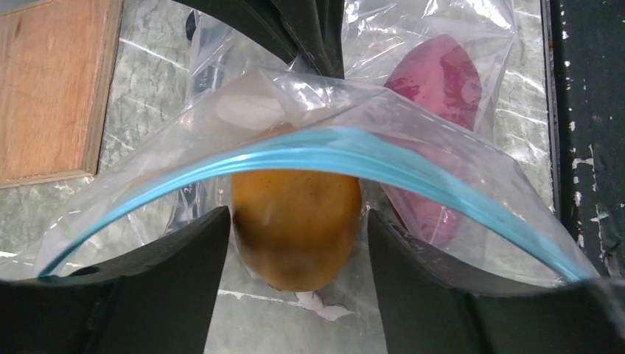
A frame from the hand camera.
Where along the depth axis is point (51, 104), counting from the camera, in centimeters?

25 cm

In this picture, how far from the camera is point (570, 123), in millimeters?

179 mm

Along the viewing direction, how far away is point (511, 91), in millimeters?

192 mm

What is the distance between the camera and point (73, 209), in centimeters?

22 cm

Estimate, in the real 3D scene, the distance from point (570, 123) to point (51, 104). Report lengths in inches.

14 in

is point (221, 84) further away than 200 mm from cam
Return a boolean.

True

